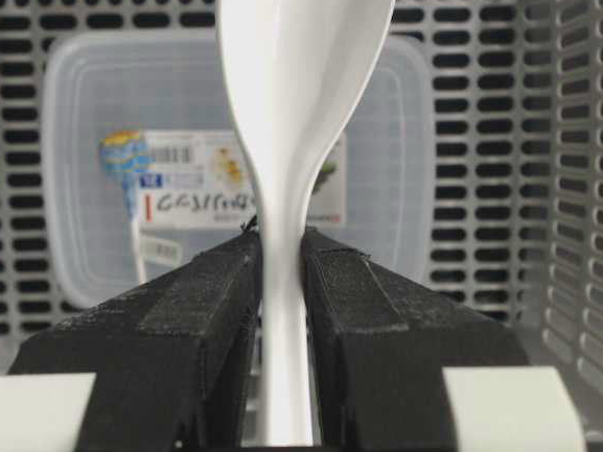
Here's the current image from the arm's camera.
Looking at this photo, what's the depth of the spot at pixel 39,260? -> It's 0.451 m away.
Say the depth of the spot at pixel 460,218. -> Maybe 0.460 m.
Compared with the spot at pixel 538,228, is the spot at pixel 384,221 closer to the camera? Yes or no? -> yes
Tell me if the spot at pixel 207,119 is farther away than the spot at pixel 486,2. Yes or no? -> no
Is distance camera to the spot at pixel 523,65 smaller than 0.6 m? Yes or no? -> yes
